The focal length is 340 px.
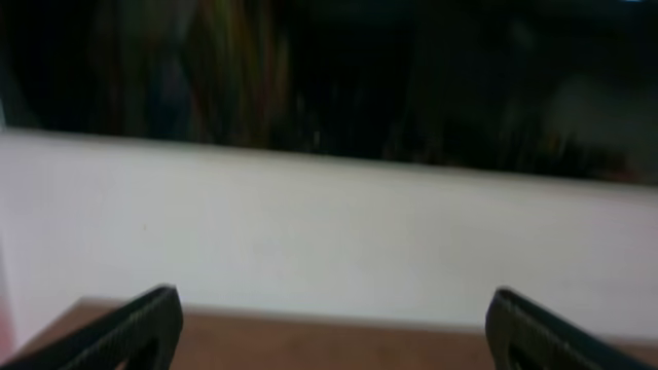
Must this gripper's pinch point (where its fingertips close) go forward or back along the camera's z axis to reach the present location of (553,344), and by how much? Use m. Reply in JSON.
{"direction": "back", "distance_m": 0.028}

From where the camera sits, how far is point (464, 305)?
854mm

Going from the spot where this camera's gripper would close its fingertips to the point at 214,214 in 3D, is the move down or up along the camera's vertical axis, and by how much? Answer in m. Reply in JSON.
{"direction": "down", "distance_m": 0.036}

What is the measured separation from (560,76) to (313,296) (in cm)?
76.4

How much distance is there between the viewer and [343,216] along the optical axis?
2.639ft

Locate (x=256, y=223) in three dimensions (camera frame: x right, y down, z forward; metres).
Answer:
(-0.180, 0.092, 0.804)

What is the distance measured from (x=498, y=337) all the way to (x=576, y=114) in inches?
33.29

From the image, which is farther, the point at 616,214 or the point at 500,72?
the point at 616,214

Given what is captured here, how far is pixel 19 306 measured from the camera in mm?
818

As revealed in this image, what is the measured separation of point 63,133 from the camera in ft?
2.453

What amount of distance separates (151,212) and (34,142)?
0.975ft

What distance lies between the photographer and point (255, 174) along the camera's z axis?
30.61 inches

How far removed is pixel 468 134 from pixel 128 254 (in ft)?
2.796

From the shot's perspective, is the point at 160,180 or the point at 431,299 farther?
the point at 431,299

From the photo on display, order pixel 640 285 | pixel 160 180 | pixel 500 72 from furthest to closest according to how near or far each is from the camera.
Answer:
pixel 640 285 → pixel 160 180 → pixel 500 72

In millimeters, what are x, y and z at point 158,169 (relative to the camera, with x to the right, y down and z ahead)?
(-400, -37, 771)

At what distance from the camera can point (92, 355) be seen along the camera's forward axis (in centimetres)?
6.1

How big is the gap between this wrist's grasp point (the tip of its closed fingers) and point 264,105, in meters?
0.692

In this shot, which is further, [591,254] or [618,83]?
[591,254]

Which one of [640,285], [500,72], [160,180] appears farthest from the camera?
[640,285]

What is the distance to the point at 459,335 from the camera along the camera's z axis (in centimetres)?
80.9

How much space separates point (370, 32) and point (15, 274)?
3.320 feet

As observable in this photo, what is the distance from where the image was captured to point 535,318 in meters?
0.074

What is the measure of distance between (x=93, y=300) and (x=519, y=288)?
1065mm

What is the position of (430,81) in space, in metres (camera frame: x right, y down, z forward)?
(0.215, -0.225, 0.726)

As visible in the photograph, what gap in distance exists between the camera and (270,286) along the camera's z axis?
0.837 meters

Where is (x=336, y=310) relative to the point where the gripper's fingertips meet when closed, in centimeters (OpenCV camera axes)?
(1.4, 28.7, 75.7)
